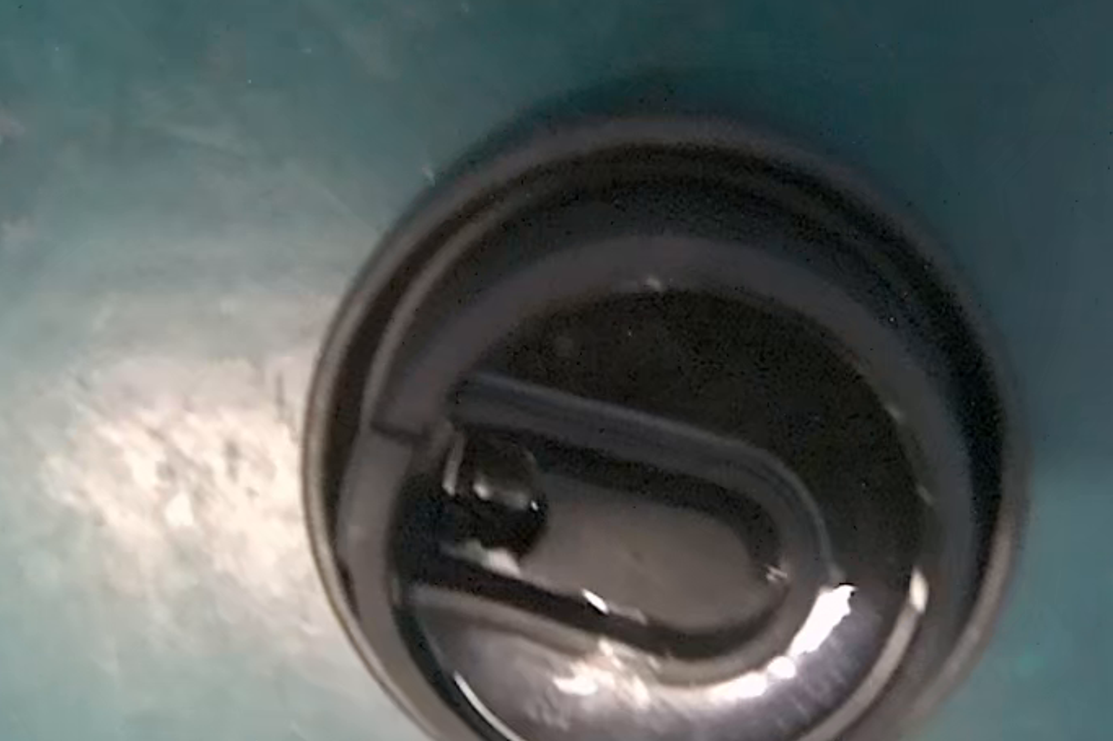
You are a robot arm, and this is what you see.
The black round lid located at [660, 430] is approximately 8.4 centimeters in width.
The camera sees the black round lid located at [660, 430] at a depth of 12.4 centimeters.
